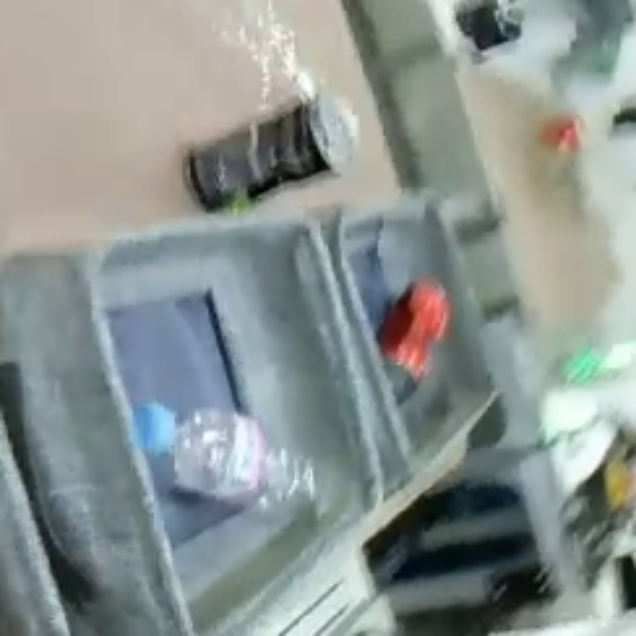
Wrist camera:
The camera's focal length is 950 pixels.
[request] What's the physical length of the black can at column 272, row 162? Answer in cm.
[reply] 13.3 centimeters
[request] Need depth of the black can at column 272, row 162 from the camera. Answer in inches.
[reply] 26.3 inches
